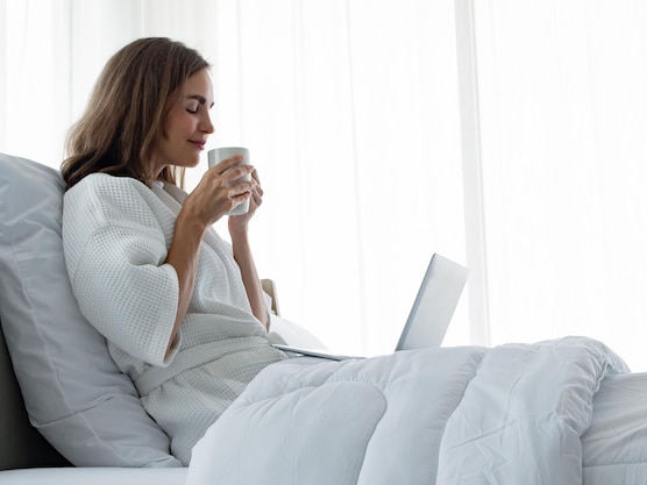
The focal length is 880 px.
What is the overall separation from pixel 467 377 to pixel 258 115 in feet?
9.28

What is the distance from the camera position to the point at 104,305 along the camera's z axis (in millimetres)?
1423

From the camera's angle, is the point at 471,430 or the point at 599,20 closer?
the point at 471,430

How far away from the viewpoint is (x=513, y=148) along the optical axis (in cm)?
328

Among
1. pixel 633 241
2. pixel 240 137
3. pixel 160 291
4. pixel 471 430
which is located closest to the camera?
pixel 471 430

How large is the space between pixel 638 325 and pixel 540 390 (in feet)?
7.83

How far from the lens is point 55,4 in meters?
3.29

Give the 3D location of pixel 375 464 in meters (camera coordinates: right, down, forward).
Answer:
(0.05, 0.22, 0.89)

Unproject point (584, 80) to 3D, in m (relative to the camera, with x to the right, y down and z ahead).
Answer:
(0.96, -0.59, 3.21)

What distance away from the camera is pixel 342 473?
0.92 m

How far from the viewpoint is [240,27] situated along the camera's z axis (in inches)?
147

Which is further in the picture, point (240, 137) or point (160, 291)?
point (240, 137)

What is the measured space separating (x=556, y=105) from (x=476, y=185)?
0.41m

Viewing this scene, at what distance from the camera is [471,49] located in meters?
3.39

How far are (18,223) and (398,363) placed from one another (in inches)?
30.4

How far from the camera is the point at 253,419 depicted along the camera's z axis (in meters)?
1.02

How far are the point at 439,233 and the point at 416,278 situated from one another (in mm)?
195

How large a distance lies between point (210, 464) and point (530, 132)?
252 cm

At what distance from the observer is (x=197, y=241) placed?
1.55 metres

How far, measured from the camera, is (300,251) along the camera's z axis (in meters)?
3.52

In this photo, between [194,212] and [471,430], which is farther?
[194,212]

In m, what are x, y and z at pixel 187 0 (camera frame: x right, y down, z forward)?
(-0.58, -1.04, 3.78)

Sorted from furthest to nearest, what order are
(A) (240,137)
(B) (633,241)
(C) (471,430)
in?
(A) (240,137), (B) (633,241), (C) (471,430)
